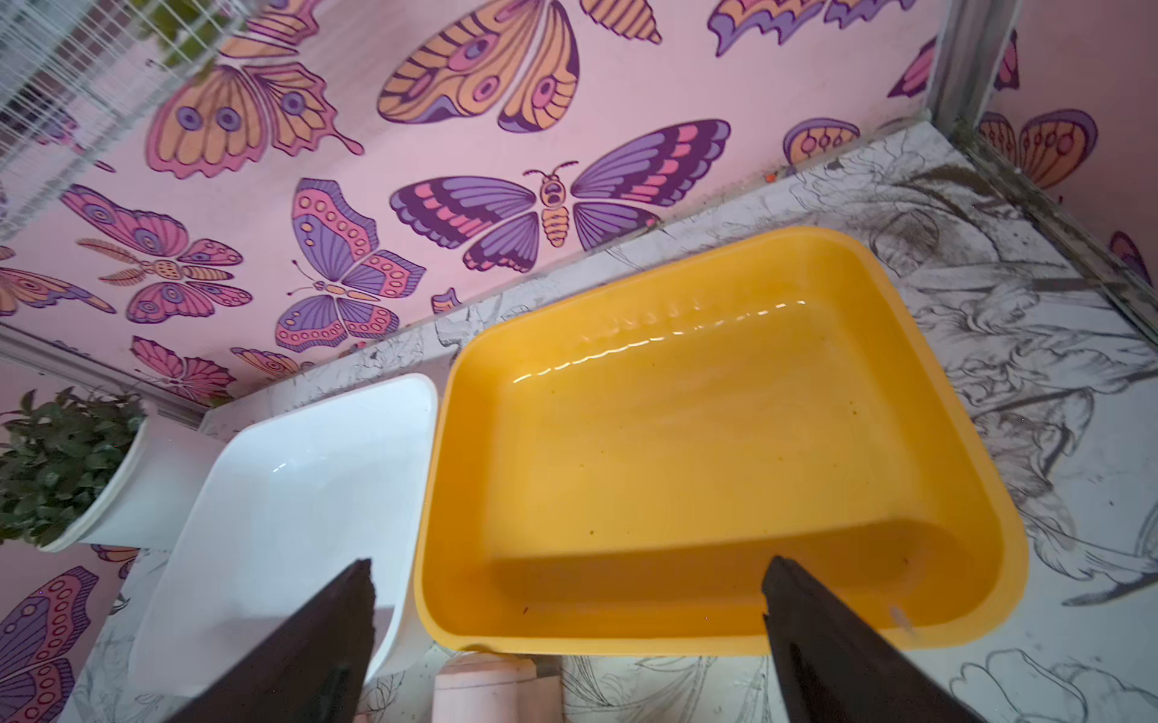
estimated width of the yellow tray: 25.1 centimeters
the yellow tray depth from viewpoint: 33.2 centimeters
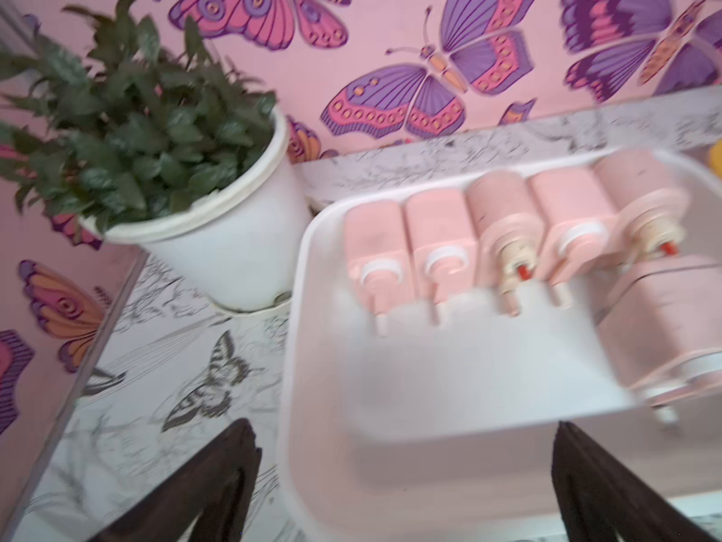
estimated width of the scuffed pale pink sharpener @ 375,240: 5.1 centimeters
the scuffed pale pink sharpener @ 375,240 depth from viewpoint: 25.0 centimeters
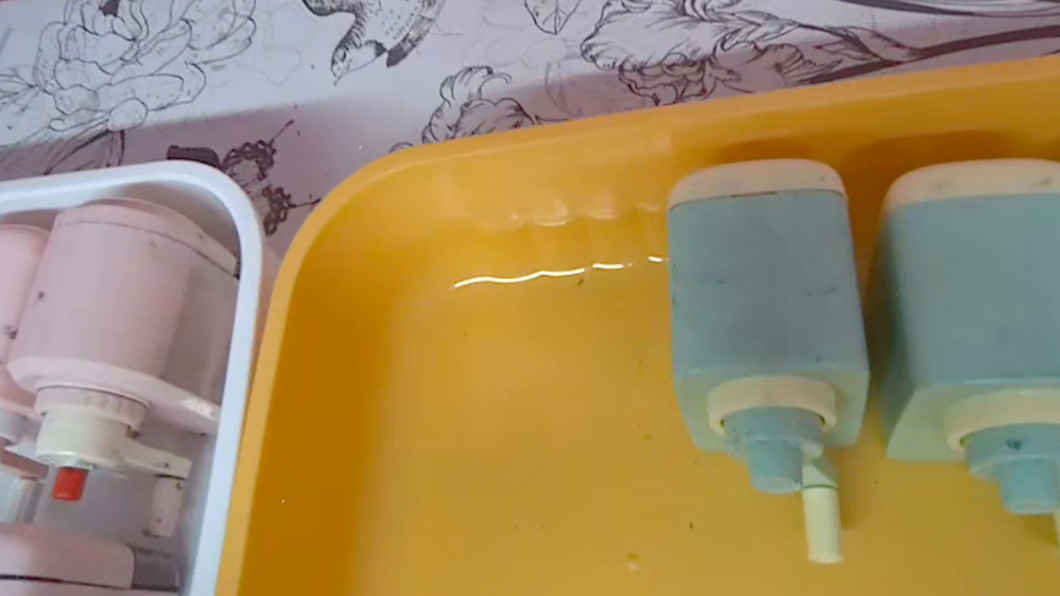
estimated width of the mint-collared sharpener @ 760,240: 5.1 centimeters
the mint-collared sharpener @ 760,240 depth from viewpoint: 23.7 centimeters
